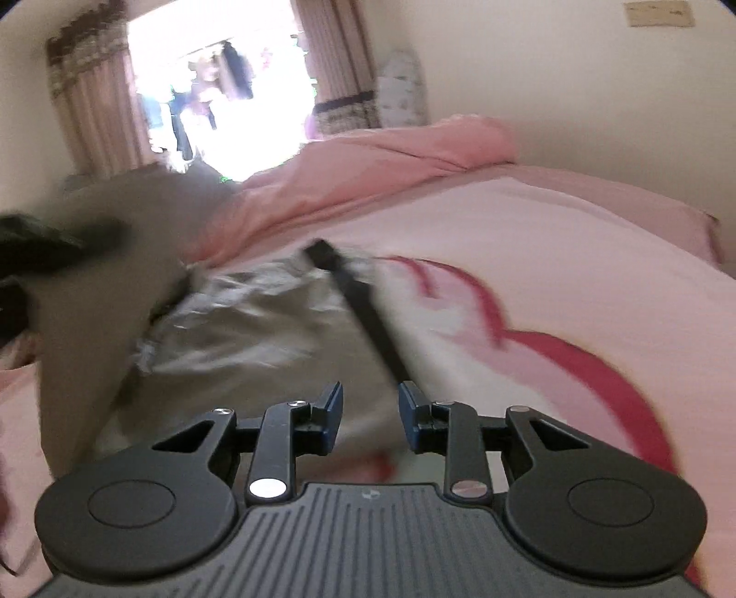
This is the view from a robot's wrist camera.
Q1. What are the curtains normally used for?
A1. Covering a window

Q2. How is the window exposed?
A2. It is overexposed, with much of the view outside washed out to white.

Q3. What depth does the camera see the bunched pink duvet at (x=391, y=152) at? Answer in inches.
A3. 29.4 in

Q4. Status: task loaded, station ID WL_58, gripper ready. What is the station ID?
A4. WL_58

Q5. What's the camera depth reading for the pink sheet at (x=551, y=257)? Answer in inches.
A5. 13.0 in

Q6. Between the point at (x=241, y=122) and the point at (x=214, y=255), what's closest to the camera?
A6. the point at (x=214, y=255)

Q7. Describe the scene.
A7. A black two-fingered gripper is held over a bed in a room with pale walls. A grey fabric item with black bands lies on the bedding, and another blurred grey shape is at the left. Behind the bed, clothes hang outside a window with patterned curtains.

